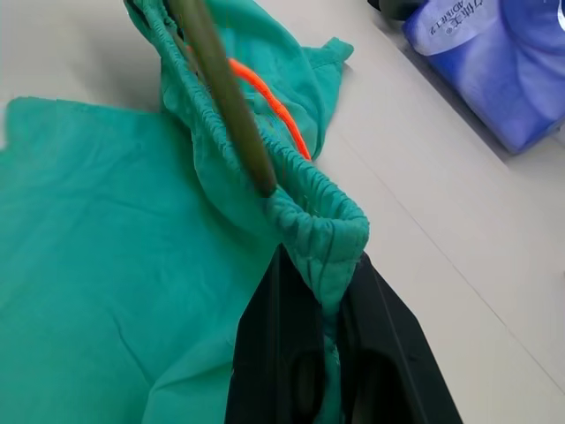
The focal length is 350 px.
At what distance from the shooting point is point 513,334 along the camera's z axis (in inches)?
11.90

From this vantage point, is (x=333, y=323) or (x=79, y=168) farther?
(x=79, y=168)

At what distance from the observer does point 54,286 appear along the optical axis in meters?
0.169

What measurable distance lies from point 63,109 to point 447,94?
0.481 metres

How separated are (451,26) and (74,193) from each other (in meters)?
0.493

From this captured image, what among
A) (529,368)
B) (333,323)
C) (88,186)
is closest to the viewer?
(333,323)

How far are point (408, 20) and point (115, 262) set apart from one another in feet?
1.662

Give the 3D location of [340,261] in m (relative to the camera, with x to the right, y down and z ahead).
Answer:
(0.011, 0.009, 0.064)

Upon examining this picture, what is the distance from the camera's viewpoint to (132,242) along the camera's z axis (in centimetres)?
19.9

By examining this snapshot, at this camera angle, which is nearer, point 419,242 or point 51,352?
point 51,352

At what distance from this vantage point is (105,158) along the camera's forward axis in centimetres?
21.5

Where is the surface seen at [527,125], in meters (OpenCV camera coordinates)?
(0.301, -0.105, 0.426)

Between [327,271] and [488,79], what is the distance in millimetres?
492

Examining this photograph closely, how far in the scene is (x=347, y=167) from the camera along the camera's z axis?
0.327 metres

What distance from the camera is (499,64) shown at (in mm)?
437

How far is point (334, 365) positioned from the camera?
65mm

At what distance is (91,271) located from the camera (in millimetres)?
181

